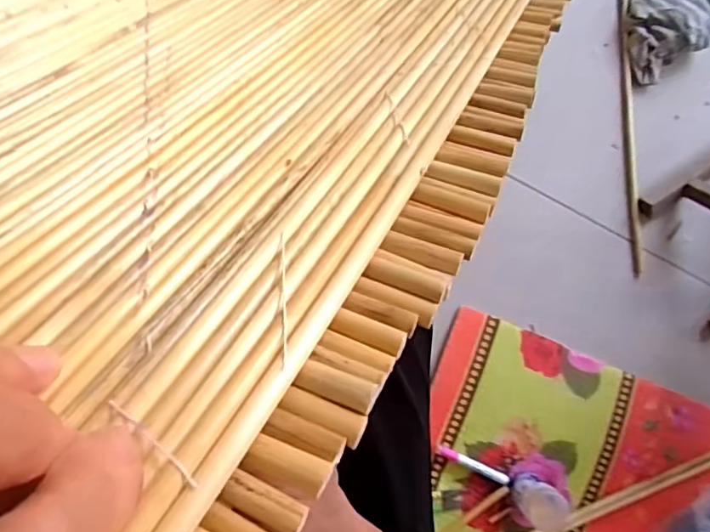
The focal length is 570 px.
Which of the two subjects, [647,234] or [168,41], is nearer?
[168,41]

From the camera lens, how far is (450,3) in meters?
0.351

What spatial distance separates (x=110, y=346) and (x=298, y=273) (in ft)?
0.199

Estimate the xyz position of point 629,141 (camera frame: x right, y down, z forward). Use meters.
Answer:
(0.383, -0.176, 0.820)

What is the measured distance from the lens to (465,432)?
75.9cm

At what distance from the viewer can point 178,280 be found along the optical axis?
0.587ft

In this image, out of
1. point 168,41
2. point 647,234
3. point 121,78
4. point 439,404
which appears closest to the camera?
point 121,78

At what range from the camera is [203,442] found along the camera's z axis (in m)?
0.140

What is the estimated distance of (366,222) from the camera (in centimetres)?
20.5

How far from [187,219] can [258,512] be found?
0.105 m

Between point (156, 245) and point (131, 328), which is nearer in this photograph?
point (131, 328)

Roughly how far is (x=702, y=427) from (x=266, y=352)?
0.835m

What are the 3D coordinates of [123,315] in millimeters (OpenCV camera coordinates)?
(-71, 15, 168)

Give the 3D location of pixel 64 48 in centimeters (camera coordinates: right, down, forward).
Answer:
(-15.6, -11.7, 28.8)

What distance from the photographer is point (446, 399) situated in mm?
755

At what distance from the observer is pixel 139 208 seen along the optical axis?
20.2 cm

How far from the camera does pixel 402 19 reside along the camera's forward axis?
33.3 cm

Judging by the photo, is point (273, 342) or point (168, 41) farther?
point (168, 41)

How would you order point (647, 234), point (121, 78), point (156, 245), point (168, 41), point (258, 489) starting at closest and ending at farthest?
point (258, 489)
point (156, 245)
point (121, 78)
point (168, 41)
point (647, 234)

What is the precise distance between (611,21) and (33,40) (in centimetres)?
77.7

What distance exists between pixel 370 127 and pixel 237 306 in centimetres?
11.4

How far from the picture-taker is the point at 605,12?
2.685 ft

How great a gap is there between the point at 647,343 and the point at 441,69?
71.5 cm
